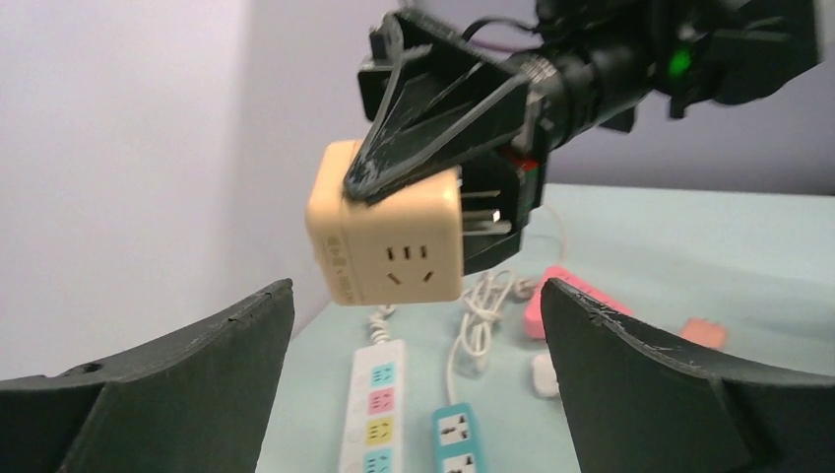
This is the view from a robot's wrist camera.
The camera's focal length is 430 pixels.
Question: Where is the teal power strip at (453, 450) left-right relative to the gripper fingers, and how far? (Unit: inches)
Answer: Estimate: 1.5 in to the right.

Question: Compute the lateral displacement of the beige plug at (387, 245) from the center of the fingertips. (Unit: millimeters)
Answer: Probably 11 mm to the left.

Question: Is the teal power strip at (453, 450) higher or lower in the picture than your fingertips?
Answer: In the picture, the teal power strip at (453, 450) appears lower than the fingertips.

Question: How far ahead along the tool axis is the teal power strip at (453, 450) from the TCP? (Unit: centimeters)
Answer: Still 3.7 cm.

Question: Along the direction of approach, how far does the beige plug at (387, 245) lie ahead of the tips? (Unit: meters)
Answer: 0.016 m along the approach axis.

